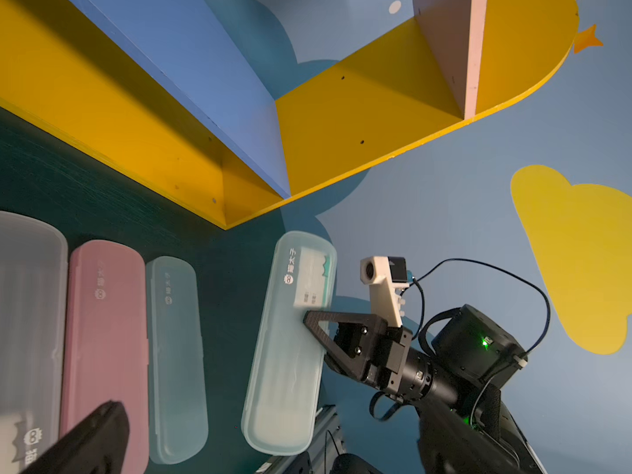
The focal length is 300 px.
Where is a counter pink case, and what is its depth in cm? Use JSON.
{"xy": [104, 374], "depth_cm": 27.4}
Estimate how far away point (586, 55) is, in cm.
61.0
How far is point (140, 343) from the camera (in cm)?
31.4
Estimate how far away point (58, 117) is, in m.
0.312
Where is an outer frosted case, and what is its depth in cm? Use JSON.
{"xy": [281, 403], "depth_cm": 29.8}
